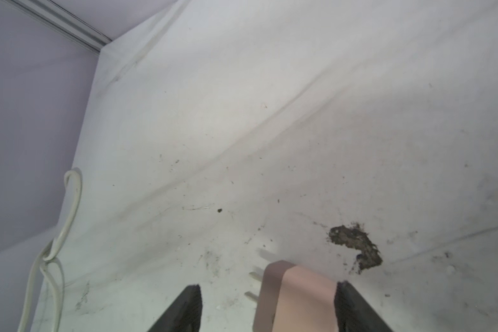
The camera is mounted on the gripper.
Q1. Left or right of the claw is the pink plug at pixel (298, 312)?
A1. Right, judging by the image.

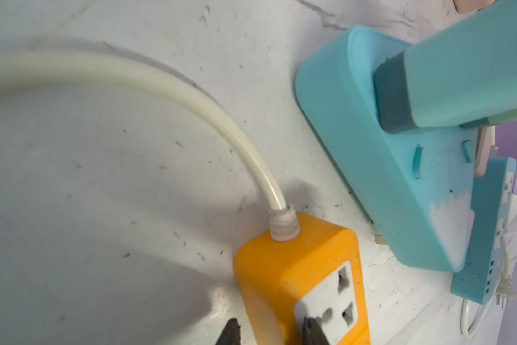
Q2. Left or right of the claw is the orange power strip at pixel (306, 256)?
A2. Right, judging by the image.

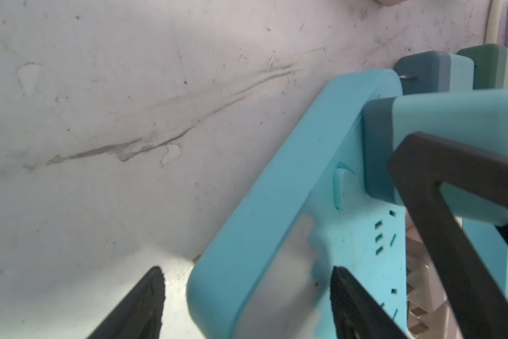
Q3. Left or right of the claw is the plug at pixel (438, 130)?
A3. Right, judging by the image.

